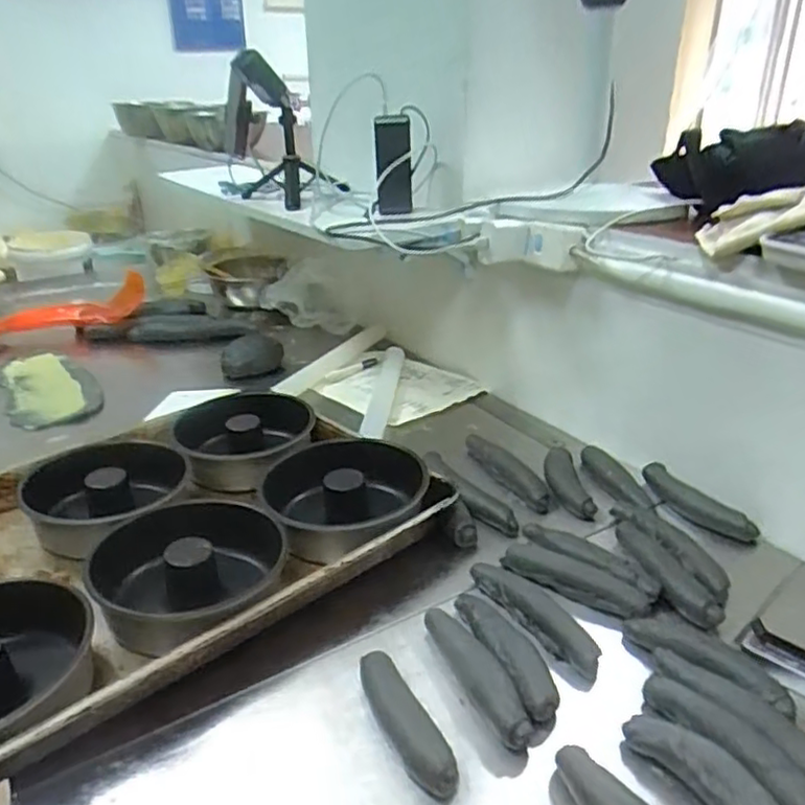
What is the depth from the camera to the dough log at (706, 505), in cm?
75.9
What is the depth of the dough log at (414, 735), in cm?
51.6
